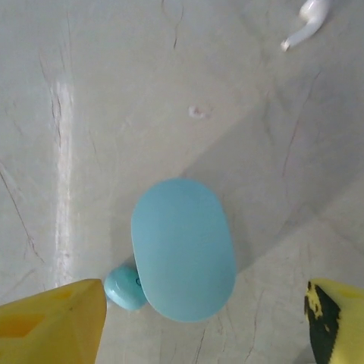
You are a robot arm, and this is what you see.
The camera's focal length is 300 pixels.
How far do I need to slide sideways to line up with the white earbud @ (306, 19)? In centimeters, please. 5.4 cm right
Please say if the teal earbud @ (125, 287) is on the left or right of the tool. left
In the wrist camera, up or down from the end effector centerline, how far is the white earbud @ (306, 19)? In centimeters, please. 8.1 cm up
